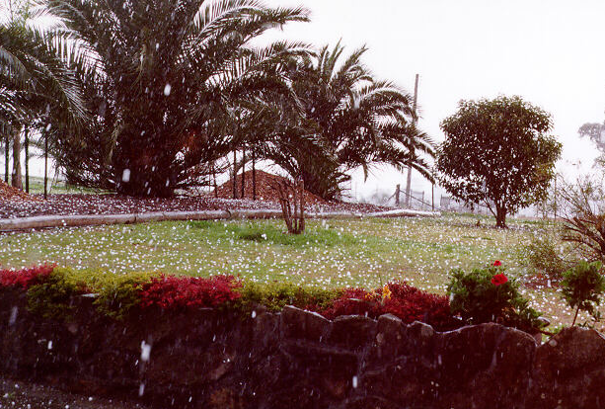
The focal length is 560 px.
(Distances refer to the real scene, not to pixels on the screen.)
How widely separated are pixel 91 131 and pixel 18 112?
4.29 ft

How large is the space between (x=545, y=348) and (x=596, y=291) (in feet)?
2.04

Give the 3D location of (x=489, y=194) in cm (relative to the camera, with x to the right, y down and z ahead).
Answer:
(447, -25, 1330)

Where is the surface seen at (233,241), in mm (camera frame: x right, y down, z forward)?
(-921, 493, 7415)

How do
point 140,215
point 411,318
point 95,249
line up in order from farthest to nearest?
point 140,215, point 95,249, point 411,318

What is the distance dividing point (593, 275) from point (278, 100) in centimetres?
842

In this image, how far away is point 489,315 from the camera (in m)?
3.07

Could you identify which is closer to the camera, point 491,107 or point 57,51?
point 57,51

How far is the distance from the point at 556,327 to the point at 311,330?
1964 mm

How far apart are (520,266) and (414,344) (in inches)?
171

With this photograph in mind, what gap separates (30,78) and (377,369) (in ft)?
21.6

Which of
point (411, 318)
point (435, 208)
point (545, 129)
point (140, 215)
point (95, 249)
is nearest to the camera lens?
point (411, 318)

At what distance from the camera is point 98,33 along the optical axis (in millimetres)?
9988

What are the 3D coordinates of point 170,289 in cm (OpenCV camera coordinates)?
(-86, 55, 360)

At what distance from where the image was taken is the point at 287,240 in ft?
25.1

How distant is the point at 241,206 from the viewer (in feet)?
35.5

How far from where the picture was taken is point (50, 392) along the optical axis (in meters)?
3.62

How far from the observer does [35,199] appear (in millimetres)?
10576

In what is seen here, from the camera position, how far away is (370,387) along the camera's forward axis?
3045mm

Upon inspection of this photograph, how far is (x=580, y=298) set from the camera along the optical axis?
3.23 metres

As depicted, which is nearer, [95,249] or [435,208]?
[95,249]

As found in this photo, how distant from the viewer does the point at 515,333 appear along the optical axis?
2883mm

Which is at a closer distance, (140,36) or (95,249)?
(95,249)
